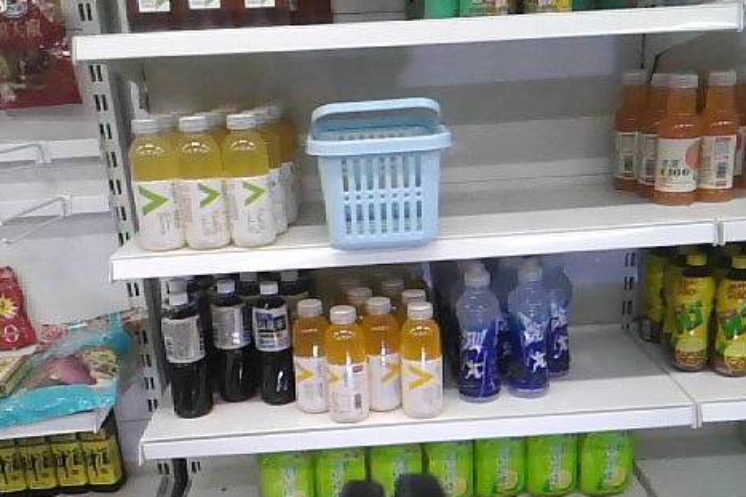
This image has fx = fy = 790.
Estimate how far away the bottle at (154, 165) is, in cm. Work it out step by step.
Physical size ≈ 18.3 cm
Opposite edges: (150, 119), (162, 250)
Apparent size = √((162 − 150)² + (250 − 119)²) = 132 px
Depth = focal length × physical size / apparent size = 790 × 18.3 / 132 = 109.5 cm
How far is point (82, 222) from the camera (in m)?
1.453
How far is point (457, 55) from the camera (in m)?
1.392
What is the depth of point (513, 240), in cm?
115.3
